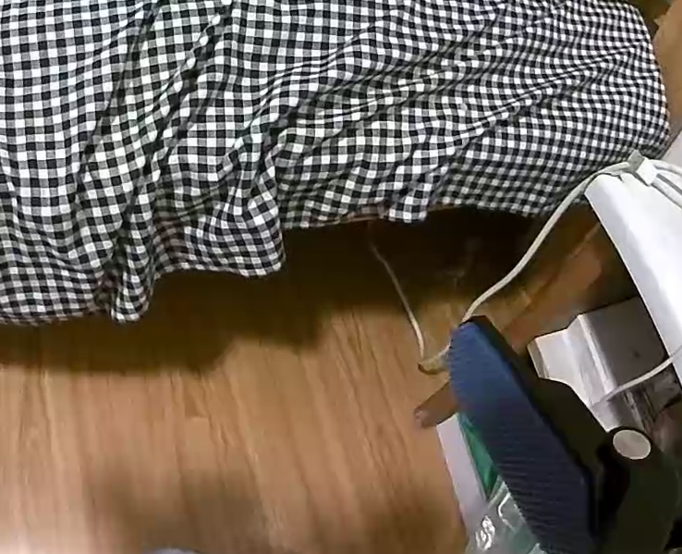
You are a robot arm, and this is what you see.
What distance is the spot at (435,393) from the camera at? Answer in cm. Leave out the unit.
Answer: 77.0
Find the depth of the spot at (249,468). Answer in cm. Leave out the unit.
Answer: 68.9
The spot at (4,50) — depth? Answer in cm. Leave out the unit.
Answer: 35.8
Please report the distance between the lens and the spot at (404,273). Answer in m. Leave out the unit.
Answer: 0.907
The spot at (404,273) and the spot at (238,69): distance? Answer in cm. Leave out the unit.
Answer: 53.7
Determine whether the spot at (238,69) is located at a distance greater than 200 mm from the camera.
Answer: Yes.
